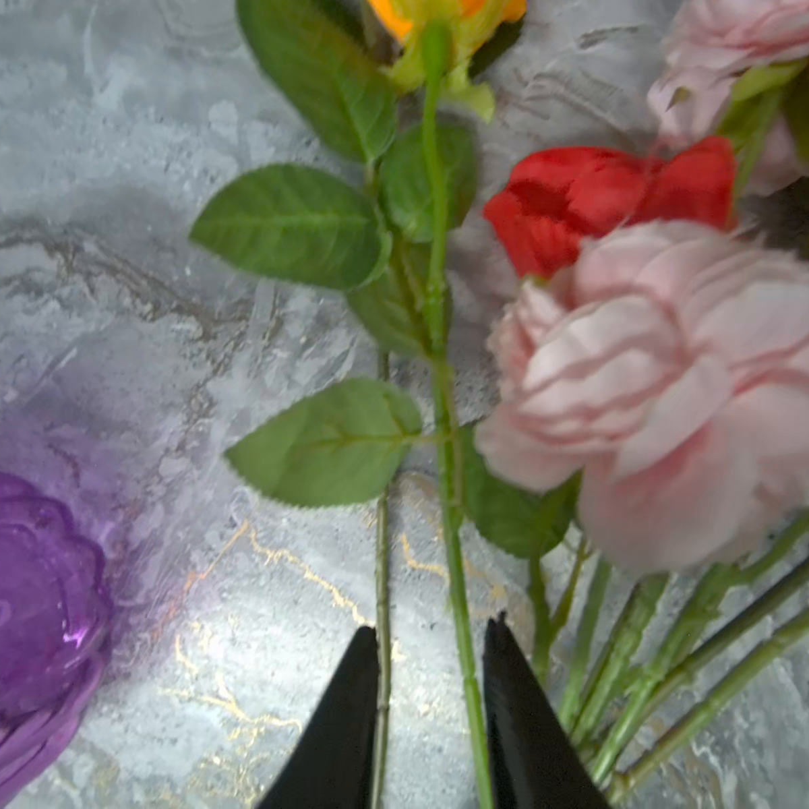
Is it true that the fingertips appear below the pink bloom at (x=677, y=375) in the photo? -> yes
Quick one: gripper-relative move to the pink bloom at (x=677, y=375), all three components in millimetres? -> right by 44; up by 54; forward by 15
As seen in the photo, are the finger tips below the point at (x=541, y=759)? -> no
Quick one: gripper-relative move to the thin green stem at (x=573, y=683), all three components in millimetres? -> right by 50; down by 73; forward by 42
